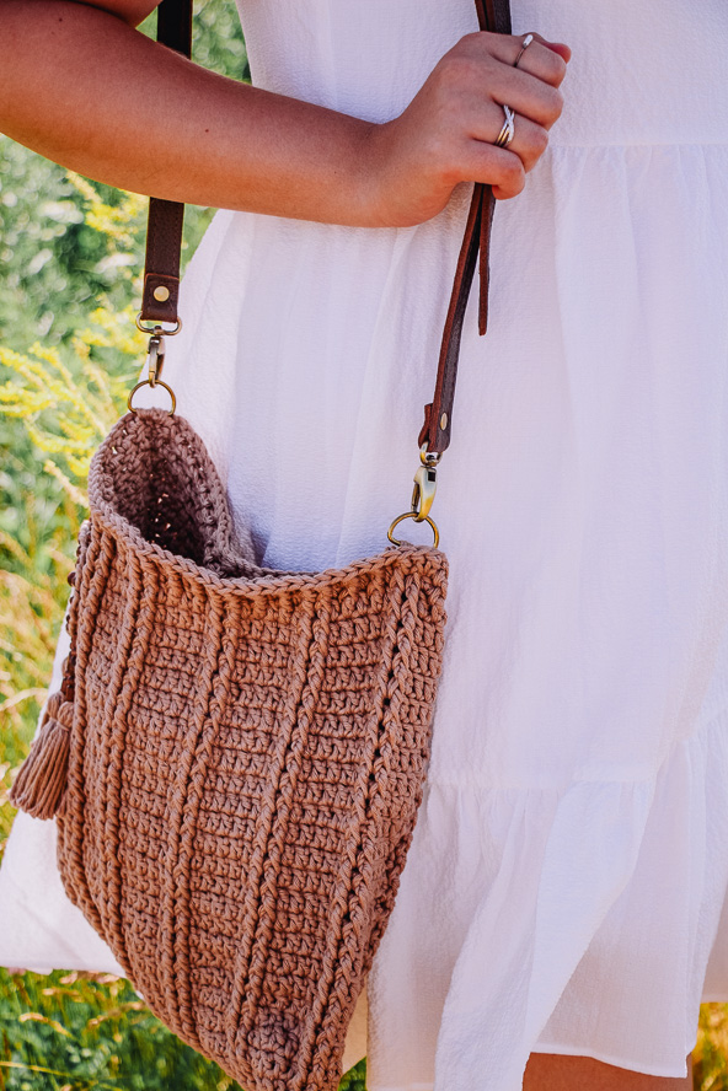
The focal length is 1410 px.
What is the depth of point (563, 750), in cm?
80.2
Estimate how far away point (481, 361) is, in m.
0.798
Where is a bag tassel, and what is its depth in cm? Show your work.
Pixel: (46, 762)
Edge pixels: (32, 816), (62, 692)
Apparent size = sqrt((62 - 32)^2 + (816 - 692)^2) = 128 px
True size: about 8.0 cm
Depth = focal length * true size / apparent size = 1410 * 8.0 / 128 = 88.1 cm
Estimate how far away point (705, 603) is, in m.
0.804
